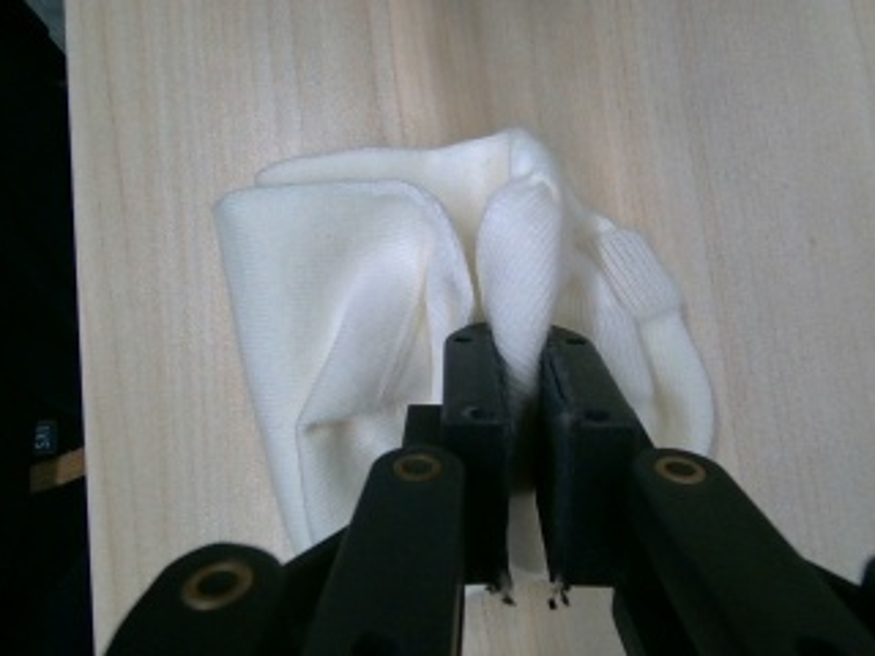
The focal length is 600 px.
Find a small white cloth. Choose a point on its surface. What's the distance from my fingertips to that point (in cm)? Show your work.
Where the fingertips would meet: pixel (500, 362), depth: about 11.2 cm
Small white cloth: pixel (392, 244), depth: about 9.6 cm
Forward = object depth - fingertip depth = 9.6 - 11.2 = -1.6 cm
Right of the fingertips: about -1.9 cm
Down from the fingertips: about -2.0 cm
Distance = sqrt(forward^2 + right^2 + down^2) = sqrt((-1.6)^2 + (-1.9)^2 + (-2.0)^2) = 3.2 cm
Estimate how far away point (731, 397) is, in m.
0.126
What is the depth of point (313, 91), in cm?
14.5
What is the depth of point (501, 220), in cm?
8.7
